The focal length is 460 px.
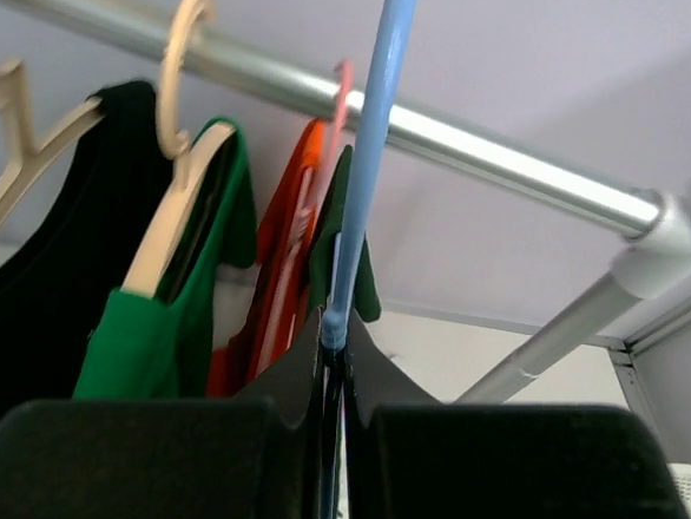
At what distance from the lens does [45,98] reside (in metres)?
0.484

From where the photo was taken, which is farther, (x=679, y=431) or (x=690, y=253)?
(x=679, y=431)

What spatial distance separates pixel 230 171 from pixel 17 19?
0.310 meters

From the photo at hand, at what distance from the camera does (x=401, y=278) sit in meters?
0.731

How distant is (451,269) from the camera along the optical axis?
0.712 metres

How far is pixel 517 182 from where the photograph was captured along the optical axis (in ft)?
0.595

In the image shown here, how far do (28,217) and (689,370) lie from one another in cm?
107.3

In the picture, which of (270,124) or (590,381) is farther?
(590,381)

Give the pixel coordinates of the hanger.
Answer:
(374, 142)

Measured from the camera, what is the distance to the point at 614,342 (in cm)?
88.4

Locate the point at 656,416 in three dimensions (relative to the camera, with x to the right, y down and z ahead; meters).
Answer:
(0.555, 0.281, 0.818)

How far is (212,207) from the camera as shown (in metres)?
0.275

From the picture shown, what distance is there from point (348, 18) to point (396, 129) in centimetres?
30.0

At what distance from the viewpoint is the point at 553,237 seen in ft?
2.152

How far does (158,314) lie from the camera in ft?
0.588

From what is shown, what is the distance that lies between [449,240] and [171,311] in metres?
0.523

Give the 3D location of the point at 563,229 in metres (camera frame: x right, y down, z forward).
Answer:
(0.303, -0.042, 0.643)

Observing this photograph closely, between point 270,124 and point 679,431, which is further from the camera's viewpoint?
point 679,431
